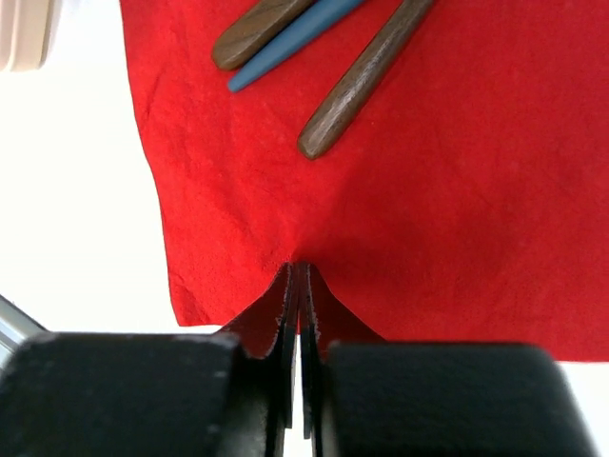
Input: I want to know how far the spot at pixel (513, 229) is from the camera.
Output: About 12 cm.
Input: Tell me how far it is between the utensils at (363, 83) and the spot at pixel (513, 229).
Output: About 7 cm.
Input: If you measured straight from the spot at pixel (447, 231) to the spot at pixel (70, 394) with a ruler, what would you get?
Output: About 12 cm.
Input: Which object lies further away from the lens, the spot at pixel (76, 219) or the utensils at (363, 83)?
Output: The spot at pixel (76, 219).
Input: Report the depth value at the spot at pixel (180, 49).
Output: About 14 cm.
